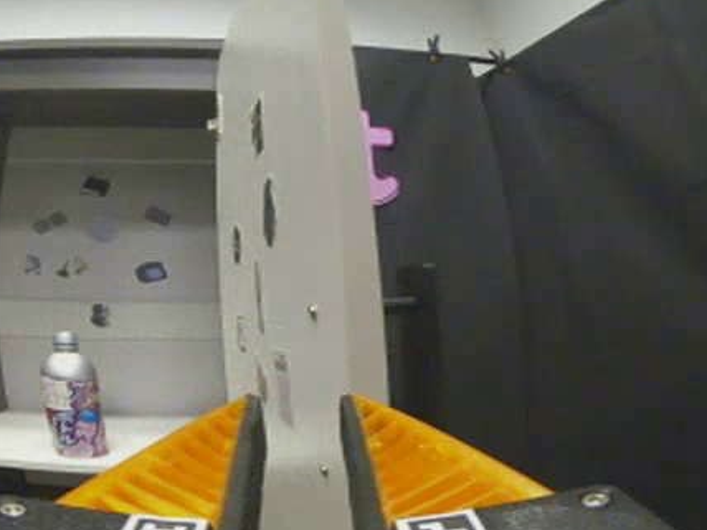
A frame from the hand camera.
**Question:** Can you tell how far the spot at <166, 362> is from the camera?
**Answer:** 77 cm.

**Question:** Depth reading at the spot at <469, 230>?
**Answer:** 98 cm.

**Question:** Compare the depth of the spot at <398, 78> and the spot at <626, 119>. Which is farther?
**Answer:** The spot at <398, 78>.

